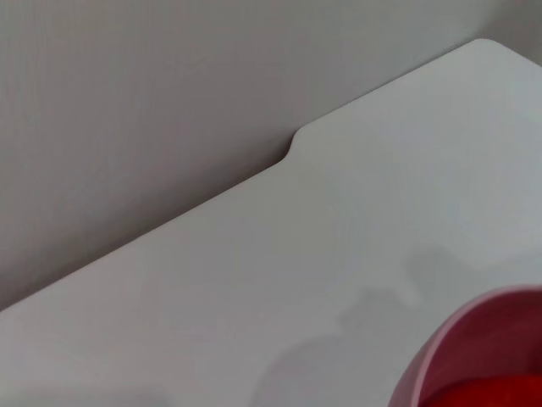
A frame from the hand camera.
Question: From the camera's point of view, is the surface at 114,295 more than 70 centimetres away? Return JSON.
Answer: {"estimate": false}

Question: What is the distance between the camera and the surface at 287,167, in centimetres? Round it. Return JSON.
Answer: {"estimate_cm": 47}

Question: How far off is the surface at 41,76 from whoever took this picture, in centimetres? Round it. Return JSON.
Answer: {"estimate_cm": 28}

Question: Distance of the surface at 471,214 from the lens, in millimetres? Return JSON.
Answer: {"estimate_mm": 457}

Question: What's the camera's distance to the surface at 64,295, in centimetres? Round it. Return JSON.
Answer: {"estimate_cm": 35}

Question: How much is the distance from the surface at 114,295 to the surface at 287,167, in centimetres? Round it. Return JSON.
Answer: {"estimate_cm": 19}

